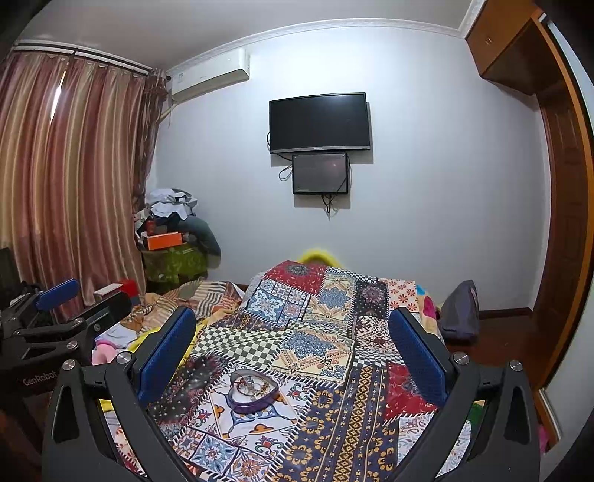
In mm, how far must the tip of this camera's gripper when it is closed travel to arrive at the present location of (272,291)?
767

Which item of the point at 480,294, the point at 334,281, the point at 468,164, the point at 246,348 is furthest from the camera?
the point at 480,294

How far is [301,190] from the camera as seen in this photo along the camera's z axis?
156.6 centimetres

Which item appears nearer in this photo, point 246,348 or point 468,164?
point 246,348

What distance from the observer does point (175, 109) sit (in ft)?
6.003

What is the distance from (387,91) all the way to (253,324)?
1697mm

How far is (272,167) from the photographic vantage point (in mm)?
1665

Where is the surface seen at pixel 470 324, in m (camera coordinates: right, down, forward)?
(1.201, 0.528, 1.104)

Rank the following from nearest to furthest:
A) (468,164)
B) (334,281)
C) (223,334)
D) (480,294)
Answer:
(223,334), (334,281), (468,164), (480,294)

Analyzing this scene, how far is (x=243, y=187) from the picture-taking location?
5.796 ft

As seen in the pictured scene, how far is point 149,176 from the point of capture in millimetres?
1973

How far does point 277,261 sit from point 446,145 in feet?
5.196

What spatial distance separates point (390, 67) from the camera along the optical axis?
1.210 meters

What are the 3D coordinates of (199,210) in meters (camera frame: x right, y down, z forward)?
(-0.812, -0.313, 1.934)

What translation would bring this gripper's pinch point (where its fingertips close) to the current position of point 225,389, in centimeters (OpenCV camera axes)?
(-13.3, 26.1, 26.4)

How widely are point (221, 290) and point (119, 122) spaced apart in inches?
70.73

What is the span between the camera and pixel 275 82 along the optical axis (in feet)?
4.920

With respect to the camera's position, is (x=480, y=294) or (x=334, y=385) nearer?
(x=334, y=385)

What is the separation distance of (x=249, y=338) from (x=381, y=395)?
13.60 inches

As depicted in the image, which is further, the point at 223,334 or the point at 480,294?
the point at 480,294

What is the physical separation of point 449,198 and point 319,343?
1428 mm

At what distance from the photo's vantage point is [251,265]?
189.7 centimetres

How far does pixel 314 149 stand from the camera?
1.477m

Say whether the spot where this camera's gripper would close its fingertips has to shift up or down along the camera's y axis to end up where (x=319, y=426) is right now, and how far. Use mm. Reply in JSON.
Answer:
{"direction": "down", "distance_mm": 281}

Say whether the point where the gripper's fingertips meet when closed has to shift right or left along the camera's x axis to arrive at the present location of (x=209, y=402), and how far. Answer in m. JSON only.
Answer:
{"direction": "left", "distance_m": 0.157}

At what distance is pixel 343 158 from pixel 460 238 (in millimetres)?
1037

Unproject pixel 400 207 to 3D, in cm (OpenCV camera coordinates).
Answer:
(77.0, -26.5, 144.3)
